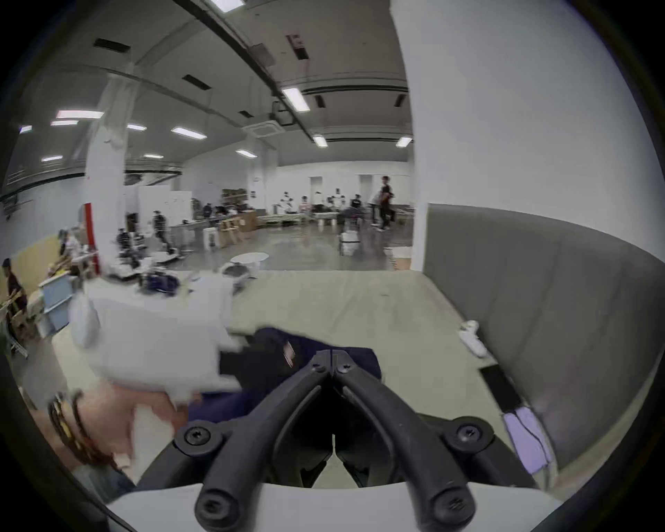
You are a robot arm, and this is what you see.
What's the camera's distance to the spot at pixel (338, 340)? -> Estimated at 0.529 m.
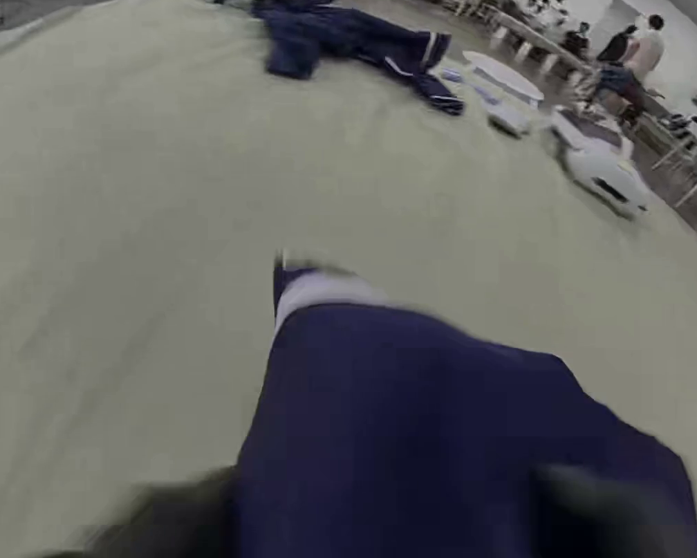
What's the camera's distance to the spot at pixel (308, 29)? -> Estimated at 0.508 m.
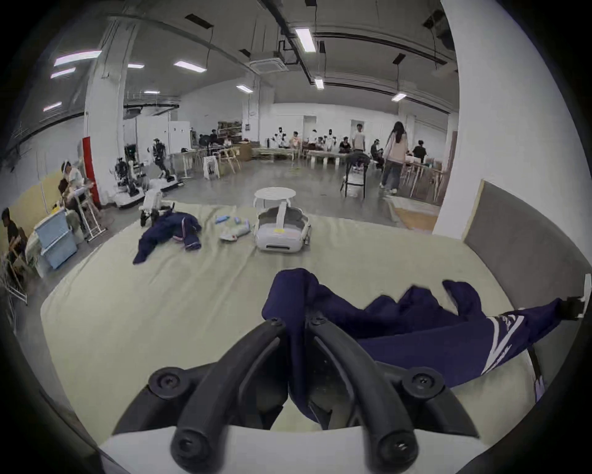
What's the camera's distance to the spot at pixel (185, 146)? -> Estimated at 4.015 m.
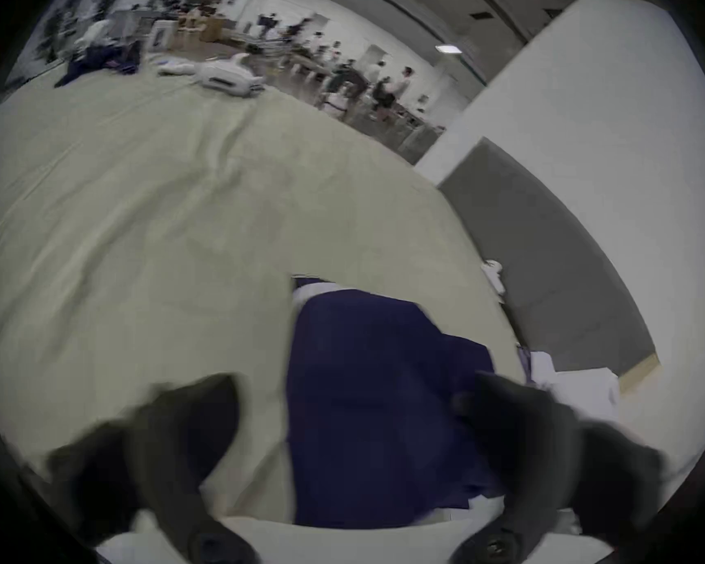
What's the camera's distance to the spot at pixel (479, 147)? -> Estimated at 0.893 m.
